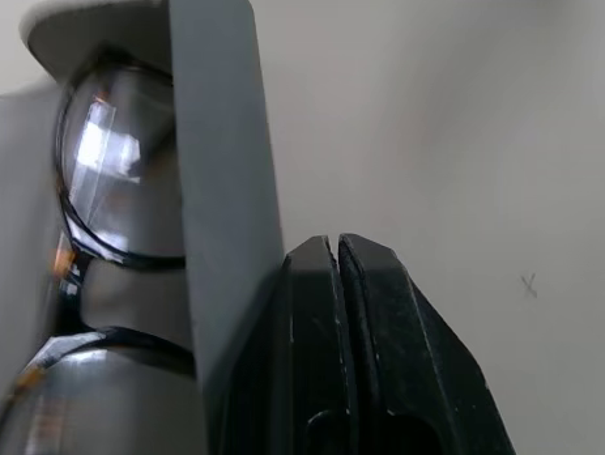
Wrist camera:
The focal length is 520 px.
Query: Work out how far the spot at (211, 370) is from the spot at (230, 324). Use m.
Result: 0.008 m
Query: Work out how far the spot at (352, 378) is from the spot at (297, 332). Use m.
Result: 0.009 m
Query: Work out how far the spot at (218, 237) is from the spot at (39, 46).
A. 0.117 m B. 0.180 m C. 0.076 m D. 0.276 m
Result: C.
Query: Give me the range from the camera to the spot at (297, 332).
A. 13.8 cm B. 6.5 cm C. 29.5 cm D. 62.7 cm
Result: B.
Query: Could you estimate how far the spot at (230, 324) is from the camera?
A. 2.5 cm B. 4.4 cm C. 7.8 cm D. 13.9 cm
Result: C.
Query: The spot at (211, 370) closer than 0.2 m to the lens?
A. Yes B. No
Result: A.
